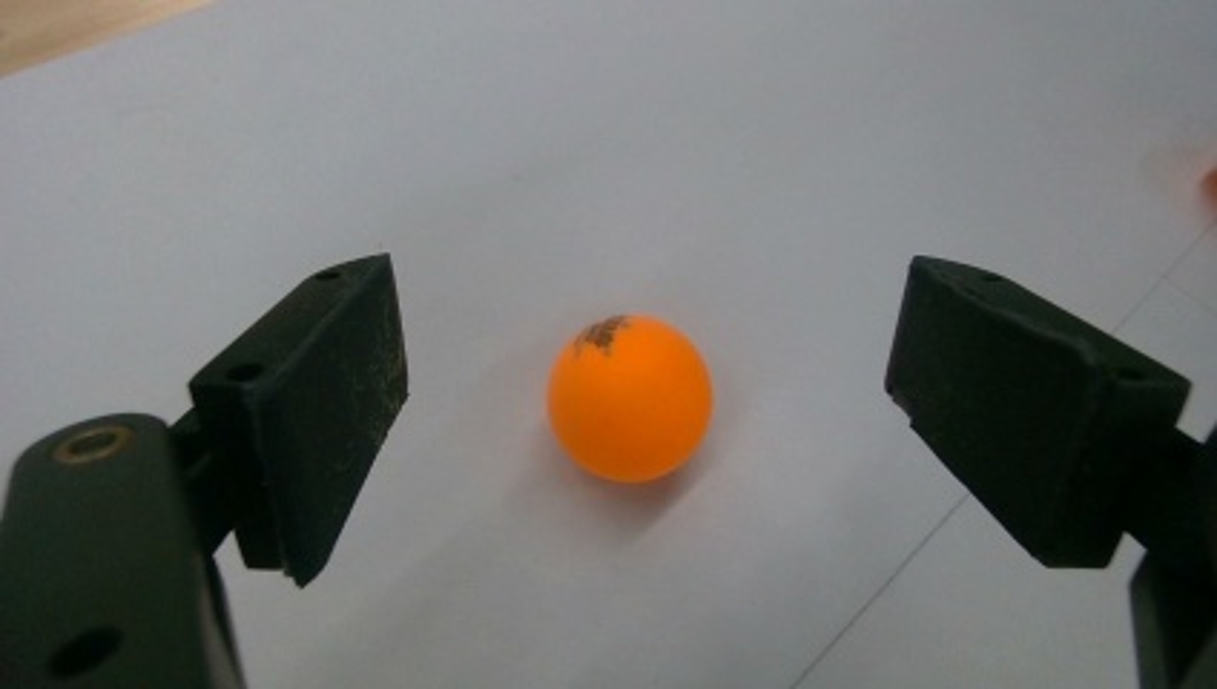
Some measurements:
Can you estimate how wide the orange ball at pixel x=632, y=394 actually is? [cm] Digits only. 3.7
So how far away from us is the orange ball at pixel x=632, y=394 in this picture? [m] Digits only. 0.134
